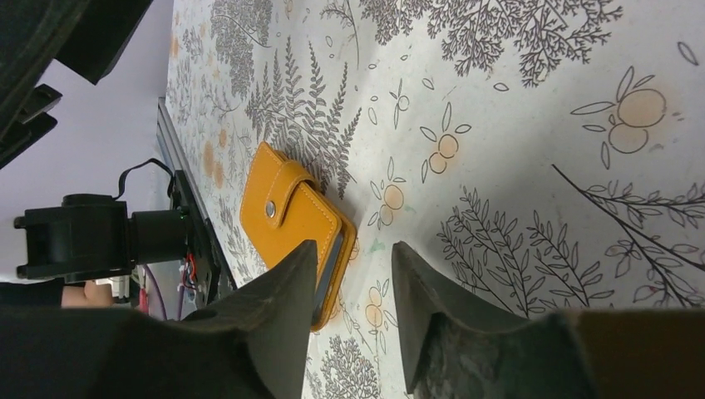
Does the direction the gripper faces take it within 3 centimetres of the card holder at (289, 215)?
no
Along the gripper's pointing direction, how far is the fingertip plane from the card holder at (289, 215) in centimetres? Digits only.
4.2
